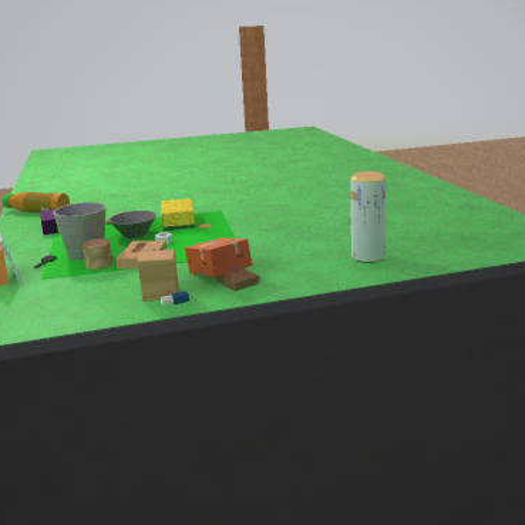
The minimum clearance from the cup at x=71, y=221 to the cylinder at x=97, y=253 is 11 mm.
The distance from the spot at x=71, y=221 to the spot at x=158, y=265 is 229 mm.
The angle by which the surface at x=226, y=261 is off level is 78 degrees.
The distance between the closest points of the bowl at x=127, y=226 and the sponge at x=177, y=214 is 10 mm.
